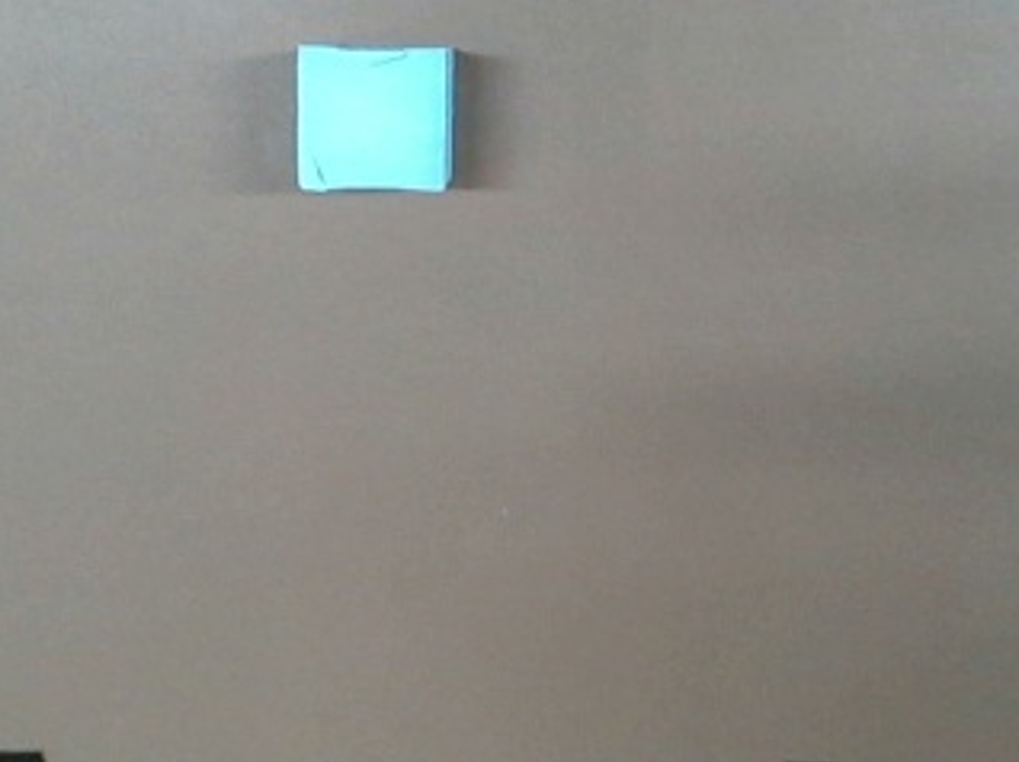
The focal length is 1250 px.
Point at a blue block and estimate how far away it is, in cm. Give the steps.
Location: (373, 104)
Endpoints: (299, 118), (453, 118)
Size in the image = 453 - 299 = 154 px
Real size ≈ 6.4 cm
Distance = focal length · real size / size in the image = 1250 · 6.4 / 154 = 51.9 cm
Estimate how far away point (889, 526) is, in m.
0.605
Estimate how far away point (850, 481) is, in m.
0.600
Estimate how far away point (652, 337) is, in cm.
58.6
